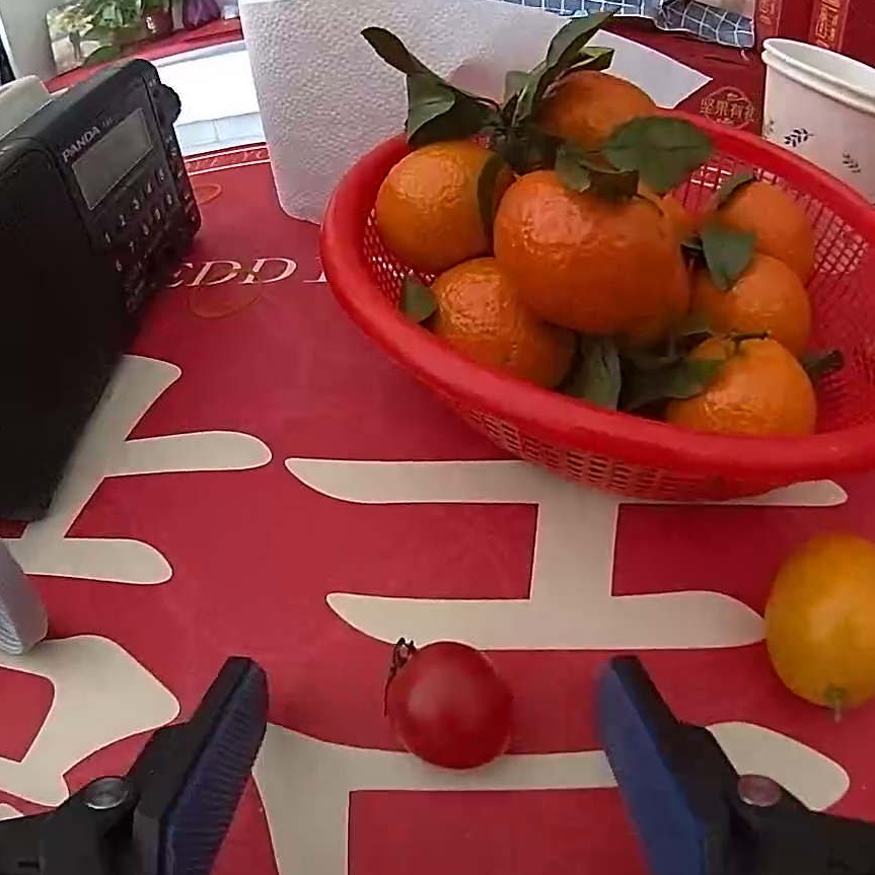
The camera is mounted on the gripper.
**Question:** right or left: where does the black radio near (20, 295) have to go to get to the paper cup near (842, 123)?
**Answer:** right

**Question:** To reach the yellow-orange citrus near (839, 620), which is stationary, would the paper towel roll near (335, 72) move closer to the camera or farther from the camera?
**Answer:** closer

**Question:** The small red tomato near (448, 703) needs to end up where the paper cup near (842, 123) is; how far left/right, up/down and forward/back should it go by the camera's axes? I need it in meters. Use signs: + is right and up and forward.
**Answer:** +0.137, +0.165, +0.043

**Question:** To get the paper cup near (842, 123) to the black radio near (20, 295), which way does it have to go in the frame: down or up?
**Answer:** down

**Question:** Find the black radio near (20, 295) in the image. Is the paper towel roll near (335, 72) to the right or left of it?
**Answer:** right

